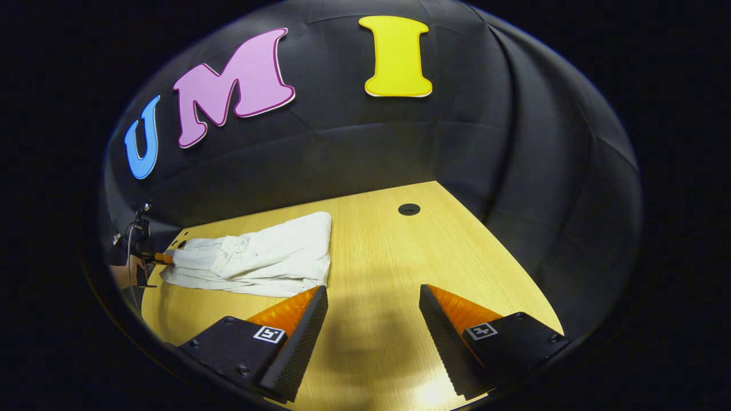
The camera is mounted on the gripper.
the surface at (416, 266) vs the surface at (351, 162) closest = surface at (416, 266)
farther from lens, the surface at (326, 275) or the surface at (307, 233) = surface at (307, 233)
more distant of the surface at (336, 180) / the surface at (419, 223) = surface at (336, 180)
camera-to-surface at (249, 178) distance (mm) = 428
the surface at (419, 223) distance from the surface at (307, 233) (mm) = 246
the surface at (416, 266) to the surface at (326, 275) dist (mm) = 153
